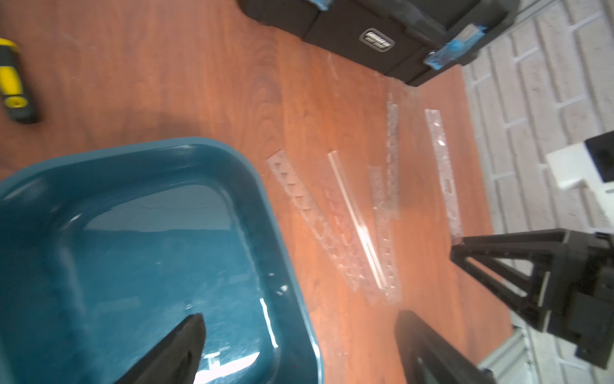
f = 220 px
- Should someone behind the camera, looking the same way, grab the tray at x=141, y=235 with their left or right hand to avoid reaching across their body? Return JSON.
- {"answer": "left"}
- Which vertical edge of the picture, left or right, is furthest from the tray at x=141, y=235? Return JSON.
- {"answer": "right"}
